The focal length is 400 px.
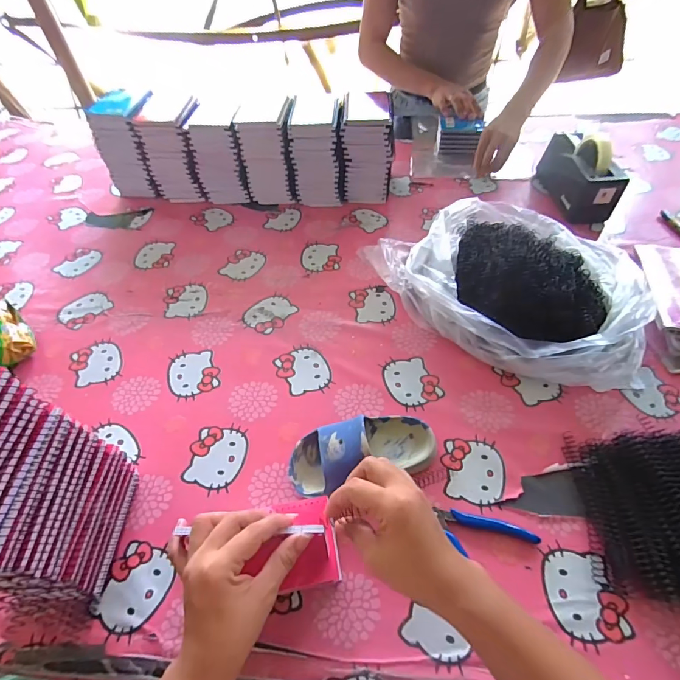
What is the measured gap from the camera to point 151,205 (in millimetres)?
867

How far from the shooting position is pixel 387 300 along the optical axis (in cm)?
67.0

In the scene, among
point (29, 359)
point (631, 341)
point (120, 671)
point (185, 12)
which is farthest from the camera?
point (185, 12)

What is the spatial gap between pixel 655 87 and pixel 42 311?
2045 mm

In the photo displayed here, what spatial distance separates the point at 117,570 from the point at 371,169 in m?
0.752

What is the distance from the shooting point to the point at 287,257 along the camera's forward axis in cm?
74.5

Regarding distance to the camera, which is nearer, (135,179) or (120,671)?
(120,671)

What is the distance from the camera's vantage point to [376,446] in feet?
1.621

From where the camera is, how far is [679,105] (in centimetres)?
150.0

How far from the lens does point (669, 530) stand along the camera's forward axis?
401 mm

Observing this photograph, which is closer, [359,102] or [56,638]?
[56,638]

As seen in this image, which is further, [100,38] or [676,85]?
[676,85]

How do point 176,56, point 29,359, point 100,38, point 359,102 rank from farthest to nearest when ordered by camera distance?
point 359,102 → point 176,56 → point 100,38 → point 29,359

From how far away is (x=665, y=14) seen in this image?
1.389 meters

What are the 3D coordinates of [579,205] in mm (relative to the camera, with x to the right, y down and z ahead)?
(451, -252, 748)

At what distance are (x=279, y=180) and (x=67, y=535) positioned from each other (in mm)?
698

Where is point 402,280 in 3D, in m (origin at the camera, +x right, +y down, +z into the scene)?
(0.094, -0.090, 0.600)

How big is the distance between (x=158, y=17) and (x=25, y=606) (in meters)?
2.677

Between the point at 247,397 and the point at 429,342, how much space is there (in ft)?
0.923

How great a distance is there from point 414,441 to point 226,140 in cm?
65.2

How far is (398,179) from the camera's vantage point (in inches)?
35.40

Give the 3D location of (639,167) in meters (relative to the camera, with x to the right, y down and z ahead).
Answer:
(0.674, -0.388, 0.895)

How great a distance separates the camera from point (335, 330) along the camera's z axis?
2.070ft
